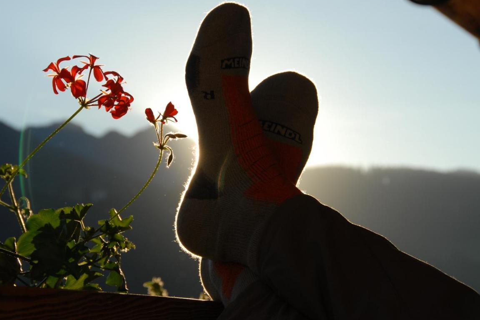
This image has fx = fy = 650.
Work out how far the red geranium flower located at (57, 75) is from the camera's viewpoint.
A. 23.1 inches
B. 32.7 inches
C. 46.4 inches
A
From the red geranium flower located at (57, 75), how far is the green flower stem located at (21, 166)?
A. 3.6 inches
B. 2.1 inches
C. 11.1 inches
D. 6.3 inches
A
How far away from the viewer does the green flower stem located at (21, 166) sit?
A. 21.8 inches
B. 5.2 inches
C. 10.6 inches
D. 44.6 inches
A
